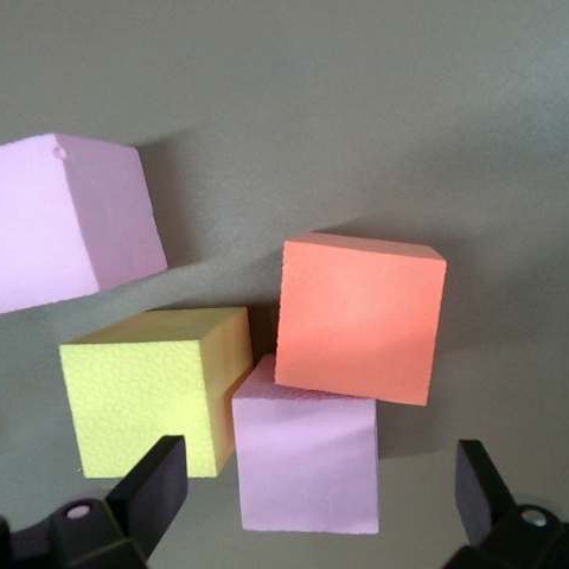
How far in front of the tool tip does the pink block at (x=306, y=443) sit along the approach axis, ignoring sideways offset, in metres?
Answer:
about 0.028 metres
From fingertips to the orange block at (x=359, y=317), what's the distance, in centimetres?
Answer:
about 5.6 centimetres
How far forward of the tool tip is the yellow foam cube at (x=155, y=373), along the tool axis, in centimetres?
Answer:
about 2.5 centimetres
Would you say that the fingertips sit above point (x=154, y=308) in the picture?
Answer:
no
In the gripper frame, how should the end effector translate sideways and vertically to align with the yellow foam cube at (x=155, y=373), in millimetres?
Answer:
69 millimetres to the left and 26 millimetres up
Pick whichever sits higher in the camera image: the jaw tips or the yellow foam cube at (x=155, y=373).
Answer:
the yellow foam cube at (x=155, y=373)
